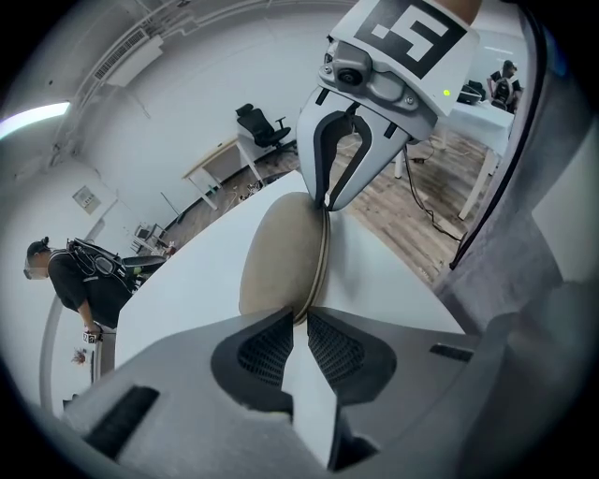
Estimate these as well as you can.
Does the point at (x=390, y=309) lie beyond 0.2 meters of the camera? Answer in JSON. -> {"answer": false}
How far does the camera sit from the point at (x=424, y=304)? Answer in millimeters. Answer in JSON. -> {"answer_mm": 94}
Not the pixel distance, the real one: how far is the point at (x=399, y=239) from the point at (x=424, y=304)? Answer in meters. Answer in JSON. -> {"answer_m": 0.998}
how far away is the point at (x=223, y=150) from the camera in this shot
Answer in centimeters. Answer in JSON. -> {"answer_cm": 160.9}
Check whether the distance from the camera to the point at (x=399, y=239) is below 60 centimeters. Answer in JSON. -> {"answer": false}
